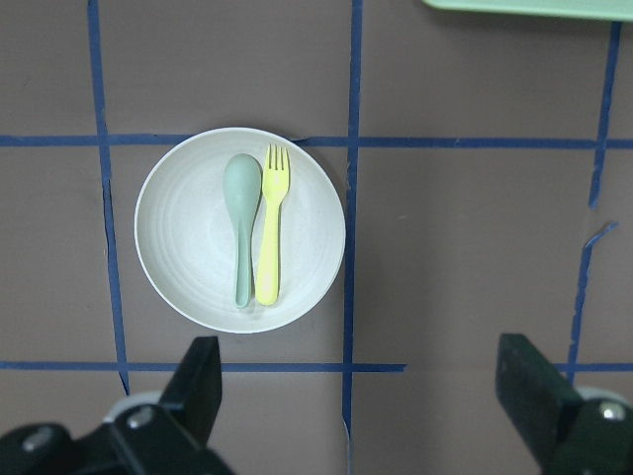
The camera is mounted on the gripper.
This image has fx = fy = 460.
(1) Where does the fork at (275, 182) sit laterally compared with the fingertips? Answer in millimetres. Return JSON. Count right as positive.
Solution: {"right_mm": -64}
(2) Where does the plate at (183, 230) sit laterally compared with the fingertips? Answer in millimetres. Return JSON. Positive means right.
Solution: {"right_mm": -158}
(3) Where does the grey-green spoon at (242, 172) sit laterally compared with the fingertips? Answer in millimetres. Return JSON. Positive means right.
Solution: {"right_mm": -95}
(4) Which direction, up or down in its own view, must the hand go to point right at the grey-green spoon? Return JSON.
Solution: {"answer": "up"}
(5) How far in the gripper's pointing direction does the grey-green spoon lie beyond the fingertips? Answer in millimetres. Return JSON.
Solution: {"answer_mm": 291}
